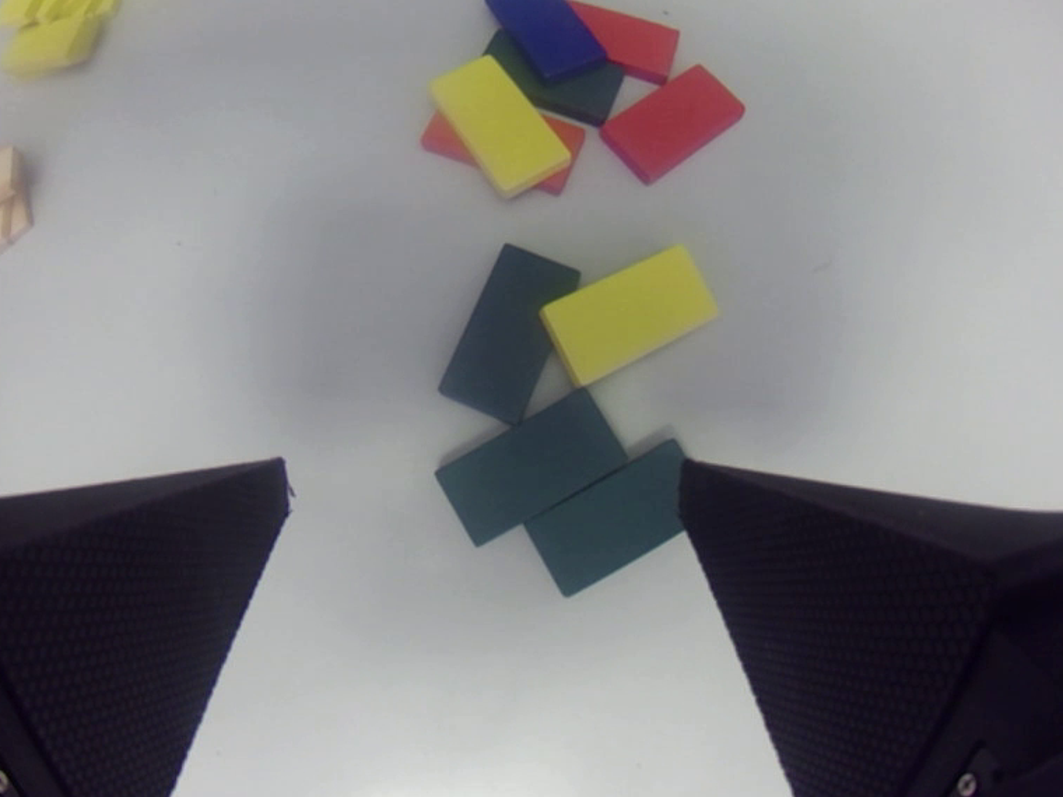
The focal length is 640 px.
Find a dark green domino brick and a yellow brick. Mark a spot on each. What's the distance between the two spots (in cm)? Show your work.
Dark green domino brick: pixel (544, 460), depth: about 14.8 cm
Yellow brick: pixel (644, 306), depth: about 15.5 cm
Offset in the image plane: about 4.4 cm
Depth offset = 15.5 - 14.8 = 0.7 cm
Straight-line distance = sqrt(offset in the image plane^2 + depth offset^2) = sqrt(4.4^2 + 0.7^2) = 4.5 cm
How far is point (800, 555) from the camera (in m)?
0.070
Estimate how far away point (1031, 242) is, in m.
0.163
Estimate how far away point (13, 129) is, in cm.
19.7
